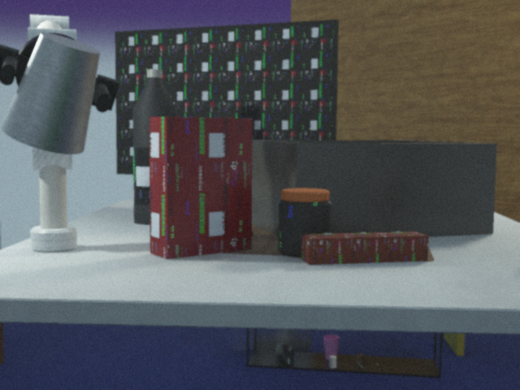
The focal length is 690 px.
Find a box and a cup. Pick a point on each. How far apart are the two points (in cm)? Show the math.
Box: pixel (200, 185), depth ≈ 103.7 cm
Cup: pixel (54, 96), depth ≈ 62.9 cm
Offset across the image ≈ 12.4 cm
Depth offset = 103.7 - 62.9 = 40.8 cm
Distance = √(offset across the image² + depth offset²) = √(12.4² + 40.8²) = 42.6 cm
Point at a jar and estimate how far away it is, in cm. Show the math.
Pixel: (301, 218)
Edges: (278, 222), (329, 223)
Apparent span = √((329 - 278)² + (223 - 222)²) = 51 px
Real span ≈ 7.8 cm
Distance from the camera = focal length · real span / apparent span = 690 · 7.8 / 51 = 105.5 cm
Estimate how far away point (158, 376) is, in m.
3.123
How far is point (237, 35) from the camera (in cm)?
158.0
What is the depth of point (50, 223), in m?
1.073
